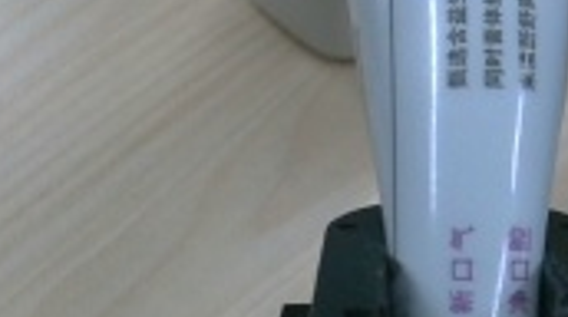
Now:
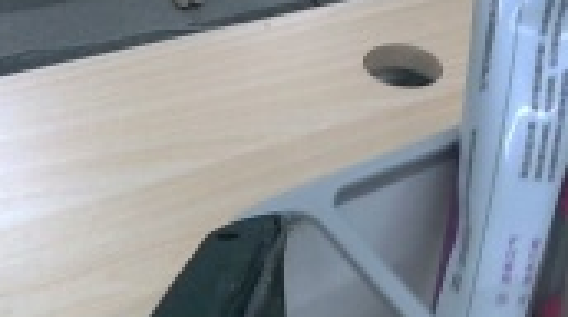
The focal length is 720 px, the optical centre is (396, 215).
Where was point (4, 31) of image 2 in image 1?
out of view
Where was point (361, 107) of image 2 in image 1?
out of view
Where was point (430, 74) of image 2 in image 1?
out of view
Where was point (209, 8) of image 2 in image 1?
out of view
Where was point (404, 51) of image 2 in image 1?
out of view
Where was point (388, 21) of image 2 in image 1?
out of view
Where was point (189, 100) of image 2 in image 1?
out of view
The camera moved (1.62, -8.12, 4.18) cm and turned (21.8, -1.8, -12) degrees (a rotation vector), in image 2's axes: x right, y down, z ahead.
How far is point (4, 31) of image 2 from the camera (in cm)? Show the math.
In image 1: out of view, so can't triangulate
Depth: about 153.4 cm
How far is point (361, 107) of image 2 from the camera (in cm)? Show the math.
In image 1: out of view, so can't triangulate
Depth: about 41.0 cm
